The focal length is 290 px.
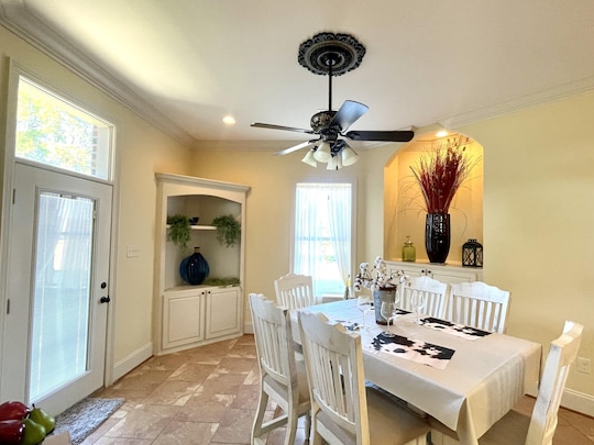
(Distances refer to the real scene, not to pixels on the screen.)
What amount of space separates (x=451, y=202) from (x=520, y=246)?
3.73 feet

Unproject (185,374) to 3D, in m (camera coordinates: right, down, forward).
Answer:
(-1.14, 1.57, 3.07)

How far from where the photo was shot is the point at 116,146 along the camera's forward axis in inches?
114

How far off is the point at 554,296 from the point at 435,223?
4.33ft

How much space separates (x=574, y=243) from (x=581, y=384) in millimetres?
1192

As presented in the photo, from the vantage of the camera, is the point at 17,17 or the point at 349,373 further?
the point at 17,17

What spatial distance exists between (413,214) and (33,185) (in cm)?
395

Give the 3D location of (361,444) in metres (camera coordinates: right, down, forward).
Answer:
(0.28, 0.96, 1.24)

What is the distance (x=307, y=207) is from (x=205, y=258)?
168cm

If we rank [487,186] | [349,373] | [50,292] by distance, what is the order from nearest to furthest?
[349,373], [50,292], [487,186]

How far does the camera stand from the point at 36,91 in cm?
222

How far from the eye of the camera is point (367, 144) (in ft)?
13.5

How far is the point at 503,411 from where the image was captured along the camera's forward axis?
1.31 meters

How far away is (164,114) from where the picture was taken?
350 cm

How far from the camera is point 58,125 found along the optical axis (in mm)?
2439

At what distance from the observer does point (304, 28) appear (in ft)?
6.29

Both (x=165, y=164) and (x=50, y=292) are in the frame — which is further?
(x=165, y=164)

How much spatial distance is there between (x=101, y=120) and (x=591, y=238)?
439cm

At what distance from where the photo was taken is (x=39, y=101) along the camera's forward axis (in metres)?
2.26

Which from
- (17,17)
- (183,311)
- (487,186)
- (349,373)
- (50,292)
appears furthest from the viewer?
(183,311)

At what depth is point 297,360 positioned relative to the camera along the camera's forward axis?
2089mm

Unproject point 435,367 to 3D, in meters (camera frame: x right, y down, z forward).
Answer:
(0.67, 0.70, 1.37)
